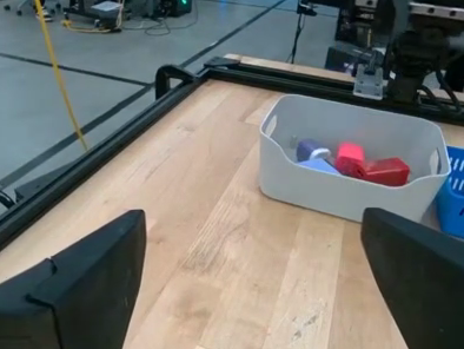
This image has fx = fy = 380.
How far must the arm move sideways so the gripper is aligned with the red block at (385, 172)? right 177 mm
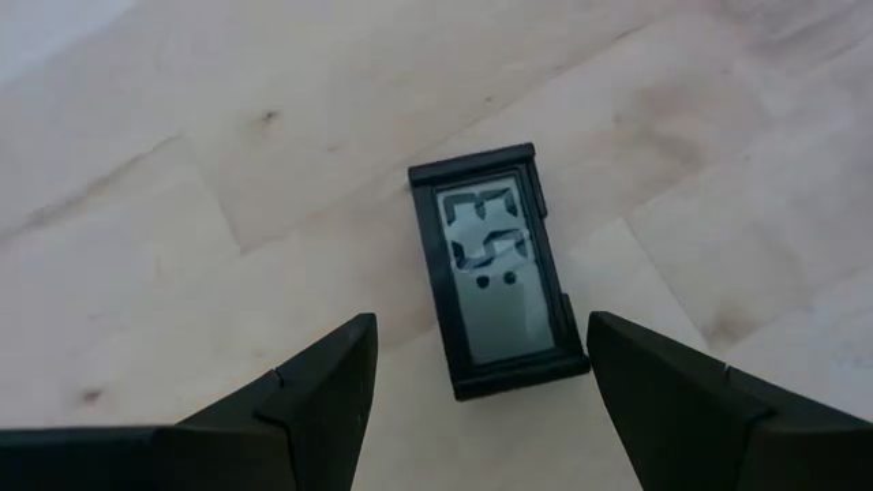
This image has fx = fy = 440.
How far must the arm move sideways so the gripper is aligned with the grey display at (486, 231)? right 2 mm
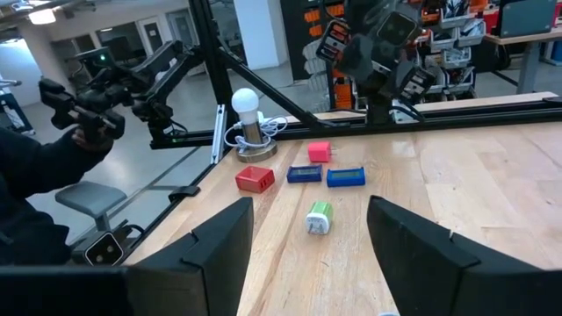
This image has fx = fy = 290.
How far must the arm move sideways so the gripper is aligned with the red block at (255, 178)? left 59 mm
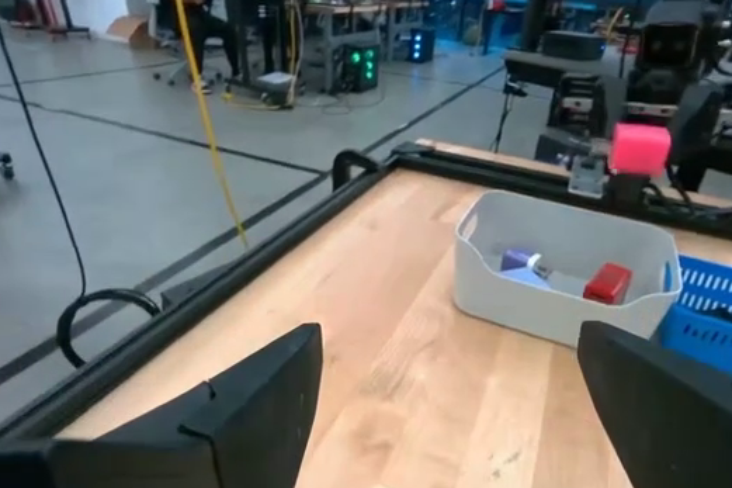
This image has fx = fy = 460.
How far must the arm move sideways so the gripper is aligned with the red block at (607, 286)? right 177 mm
